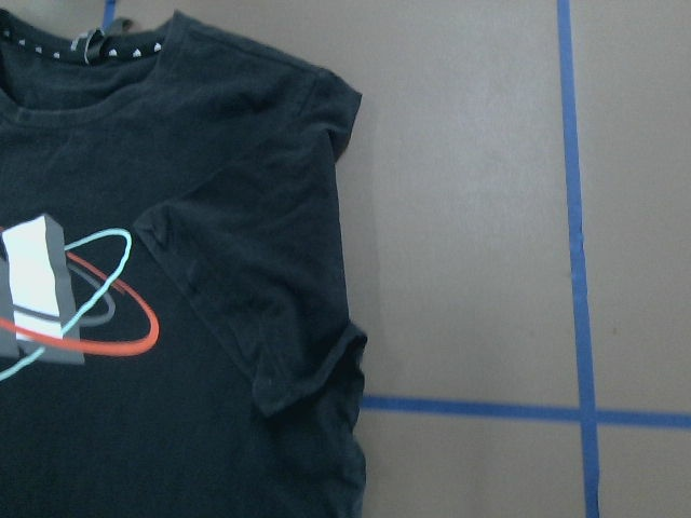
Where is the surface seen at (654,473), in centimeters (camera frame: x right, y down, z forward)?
(19.1, 13.4, 30.8)

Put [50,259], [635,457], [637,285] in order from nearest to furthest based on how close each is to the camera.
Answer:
[635,457] → [637,285] → [50,259]

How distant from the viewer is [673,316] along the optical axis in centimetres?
33.4

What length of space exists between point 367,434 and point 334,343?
0.212 feet

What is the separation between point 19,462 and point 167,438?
0.316 feet

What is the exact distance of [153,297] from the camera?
1.214 ft

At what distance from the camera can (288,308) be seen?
0.338 m

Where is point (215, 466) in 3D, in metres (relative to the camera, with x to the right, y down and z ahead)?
(-0.088, 0.140, 0.333)

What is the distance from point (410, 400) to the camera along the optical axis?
0.336 m

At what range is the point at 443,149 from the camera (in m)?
0.387

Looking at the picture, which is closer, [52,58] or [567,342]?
[567,342]

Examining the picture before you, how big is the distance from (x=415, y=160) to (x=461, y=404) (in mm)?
183

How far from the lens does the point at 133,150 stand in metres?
0.410

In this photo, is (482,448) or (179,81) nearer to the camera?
(482,448)

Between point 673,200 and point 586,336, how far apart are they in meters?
0.121

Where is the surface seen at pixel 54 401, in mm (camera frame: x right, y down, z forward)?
(-199, 99, 339)

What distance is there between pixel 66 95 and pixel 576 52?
1.398ft

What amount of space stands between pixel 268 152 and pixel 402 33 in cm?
15.4

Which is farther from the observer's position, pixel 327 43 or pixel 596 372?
pixel 327 43

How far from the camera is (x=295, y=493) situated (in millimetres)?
323

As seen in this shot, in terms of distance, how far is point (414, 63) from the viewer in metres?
0.412

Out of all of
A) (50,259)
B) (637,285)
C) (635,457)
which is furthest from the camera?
(50,259)

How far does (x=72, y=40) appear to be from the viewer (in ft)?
1.468
